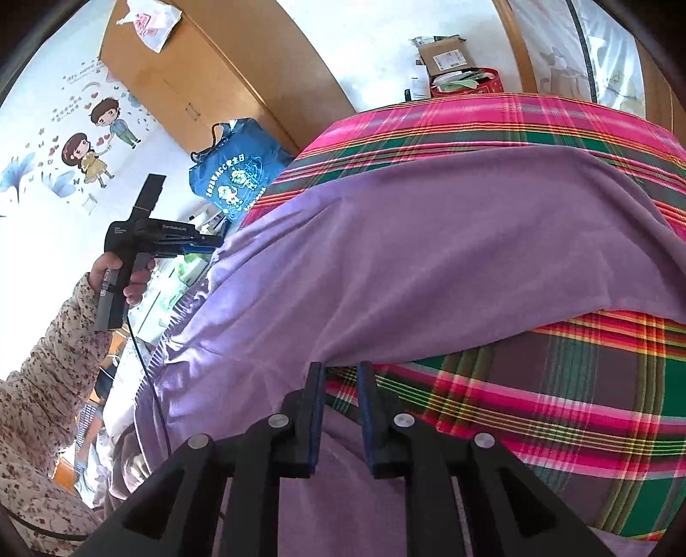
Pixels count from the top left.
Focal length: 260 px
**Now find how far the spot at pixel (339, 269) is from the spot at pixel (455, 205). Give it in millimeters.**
113 mm

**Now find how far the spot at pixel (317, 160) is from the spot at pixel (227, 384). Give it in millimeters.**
377 mm

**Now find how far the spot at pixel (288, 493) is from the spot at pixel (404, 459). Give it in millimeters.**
119 mm

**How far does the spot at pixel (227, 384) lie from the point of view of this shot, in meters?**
0.215 m

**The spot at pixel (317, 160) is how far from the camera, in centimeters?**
40.7 cm

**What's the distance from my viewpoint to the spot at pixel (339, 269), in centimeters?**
22.1 cm

